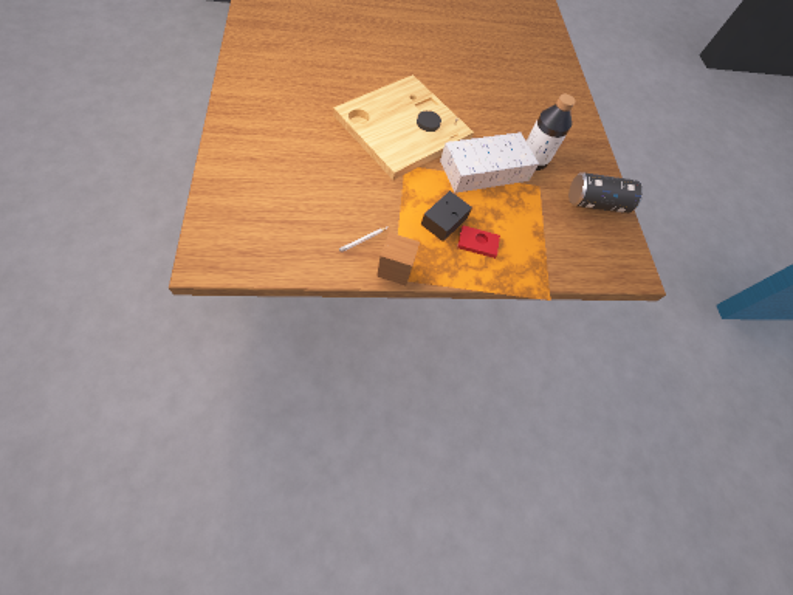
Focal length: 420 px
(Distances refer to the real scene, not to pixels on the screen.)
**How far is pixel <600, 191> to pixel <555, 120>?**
162 millimeters

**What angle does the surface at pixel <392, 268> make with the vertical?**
1 deg

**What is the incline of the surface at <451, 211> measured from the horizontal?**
3 deg

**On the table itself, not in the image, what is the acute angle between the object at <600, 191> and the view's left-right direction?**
4 deg

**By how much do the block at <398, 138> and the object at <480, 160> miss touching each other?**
10 millimeters

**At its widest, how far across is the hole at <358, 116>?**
45 millimeters

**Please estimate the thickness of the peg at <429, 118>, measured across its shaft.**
51 millimeters

